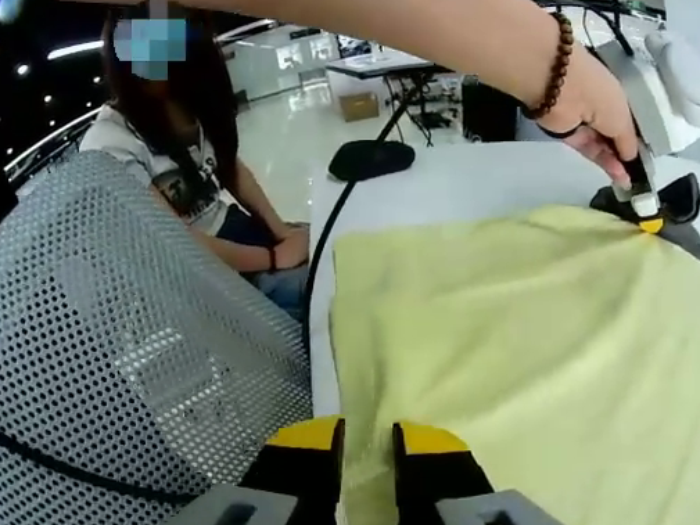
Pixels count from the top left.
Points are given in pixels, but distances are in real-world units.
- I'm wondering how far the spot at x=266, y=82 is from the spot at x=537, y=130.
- About 449.7 centimeters.
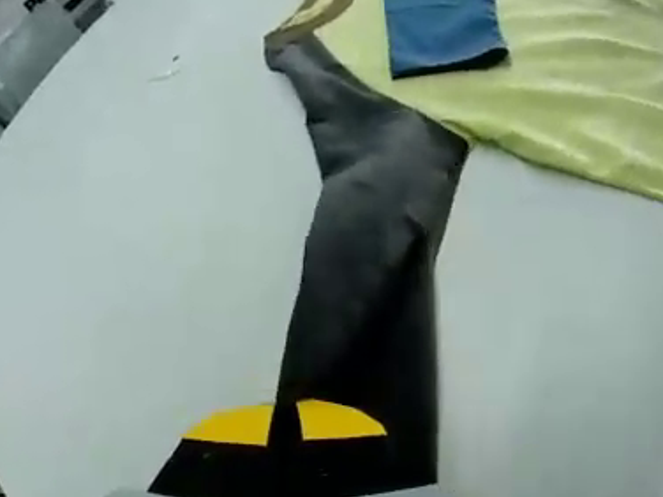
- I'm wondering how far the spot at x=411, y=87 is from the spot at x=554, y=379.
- About 19.3 centimeters.
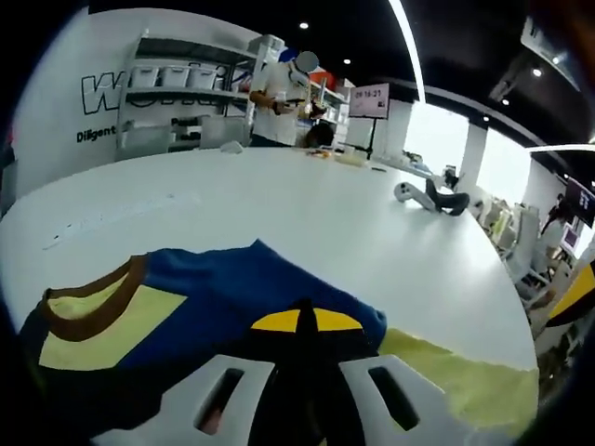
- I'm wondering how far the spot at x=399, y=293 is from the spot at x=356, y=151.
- About 177.7 centimeters.
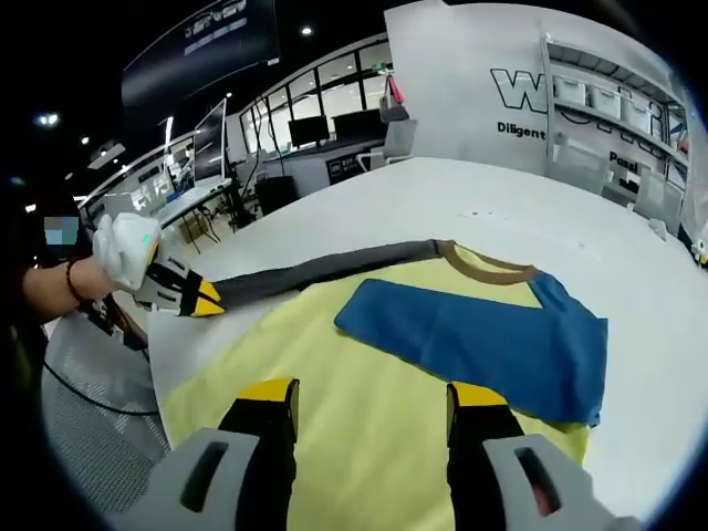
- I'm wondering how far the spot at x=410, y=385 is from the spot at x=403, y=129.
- About 225.9 centimeters.
